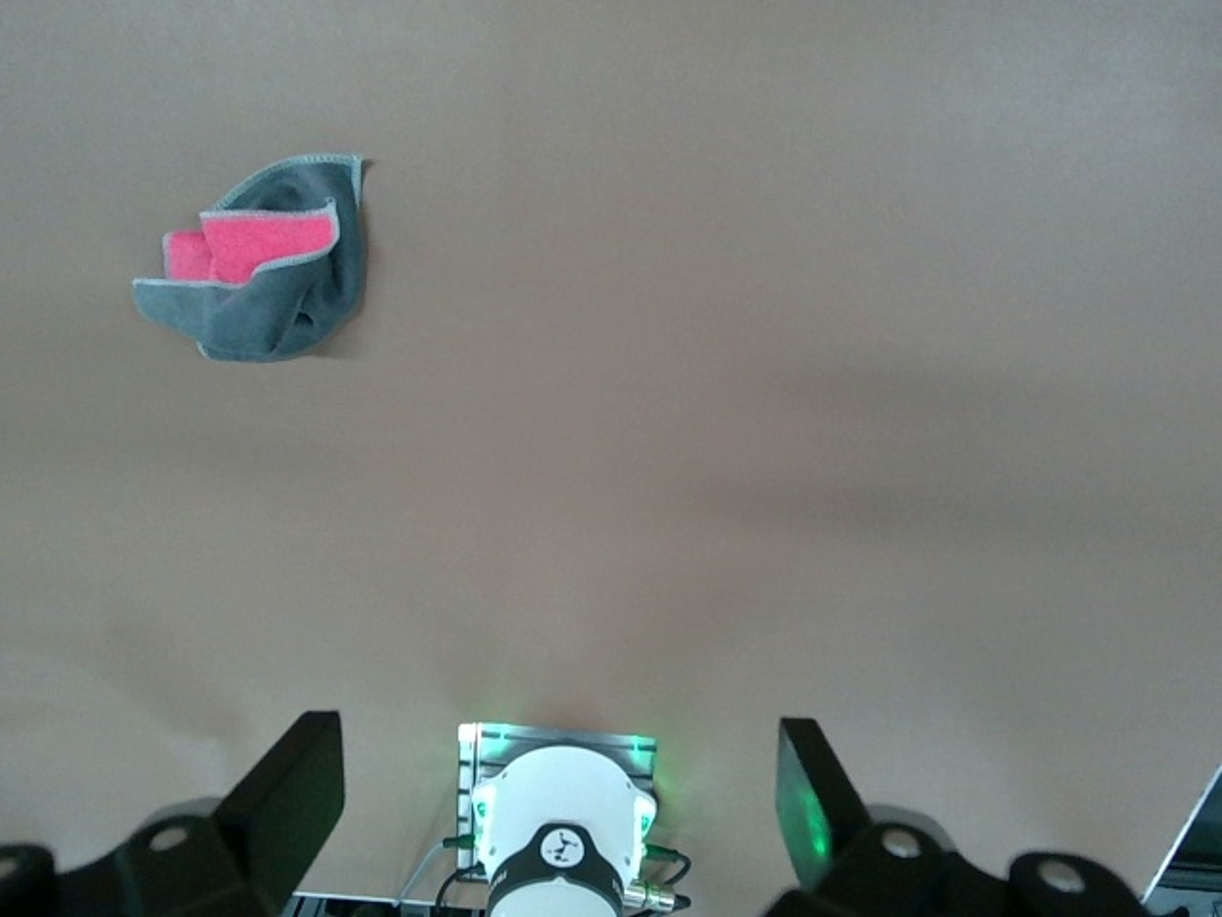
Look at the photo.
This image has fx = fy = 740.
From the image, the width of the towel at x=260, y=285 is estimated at 0.15m.
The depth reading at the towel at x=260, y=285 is 0.51m.
